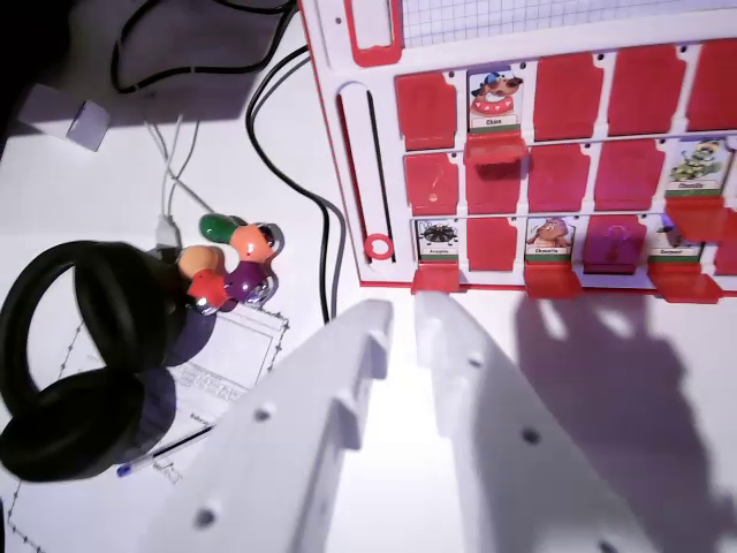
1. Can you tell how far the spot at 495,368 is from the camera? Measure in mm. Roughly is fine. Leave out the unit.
74
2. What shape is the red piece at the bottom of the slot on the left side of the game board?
It is a round ring.
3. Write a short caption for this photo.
A robot gripper hovers over a white table holding a red and white game board, black headphones and a pen.
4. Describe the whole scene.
A pale gripper reaches in from the bottom of the view over a white surface. A red and white game board with small flaps, some open to show picture cards, is at the upper right. On the left are black headphones, a cluster of colourful rounded pieces, a pen, a printed paper and some cables.
